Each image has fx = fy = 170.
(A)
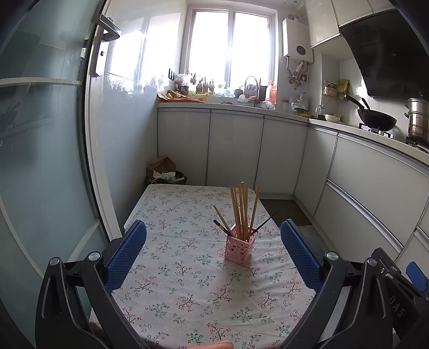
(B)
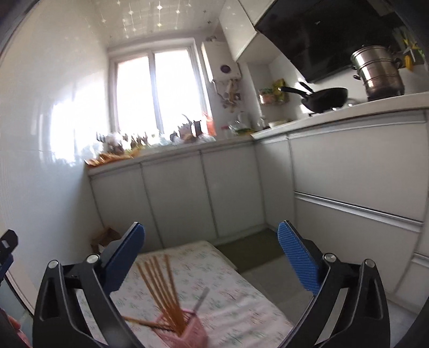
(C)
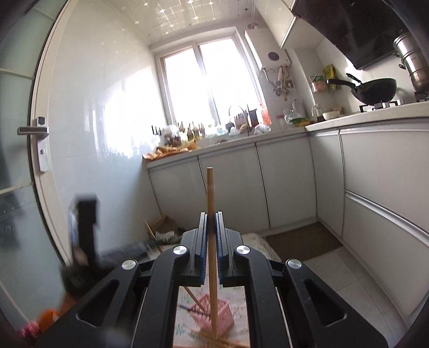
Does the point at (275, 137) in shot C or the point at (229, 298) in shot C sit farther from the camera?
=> The point at (275, 137) in shot C.
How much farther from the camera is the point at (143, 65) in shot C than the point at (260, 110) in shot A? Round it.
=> 0.20 metres.
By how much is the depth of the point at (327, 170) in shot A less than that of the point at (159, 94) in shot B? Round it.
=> 0.68 metres.
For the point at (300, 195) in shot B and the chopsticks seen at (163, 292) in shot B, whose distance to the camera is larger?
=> The point at (300, 195) in shot B.
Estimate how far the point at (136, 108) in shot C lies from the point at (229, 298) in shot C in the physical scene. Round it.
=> Roughly 1.34 metres.
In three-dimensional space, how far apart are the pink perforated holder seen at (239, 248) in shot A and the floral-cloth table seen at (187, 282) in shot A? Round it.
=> Roughly 0.17 metres.
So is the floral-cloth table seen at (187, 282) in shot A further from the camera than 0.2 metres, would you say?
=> Yes.
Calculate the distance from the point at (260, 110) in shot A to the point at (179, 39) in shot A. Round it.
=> Roughly 1.22 metres.
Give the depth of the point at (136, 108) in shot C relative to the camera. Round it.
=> Roughly 1.14 metres.
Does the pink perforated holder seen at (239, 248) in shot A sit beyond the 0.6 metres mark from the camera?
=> No.
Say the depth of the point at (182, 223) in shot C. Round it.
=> Roughly 1.21 metres.
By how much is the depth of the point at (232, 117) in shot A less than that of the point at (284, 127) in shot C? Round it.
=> 0.26 metres.
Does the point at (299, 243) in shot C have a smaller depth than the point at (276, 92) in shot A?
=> Yes.
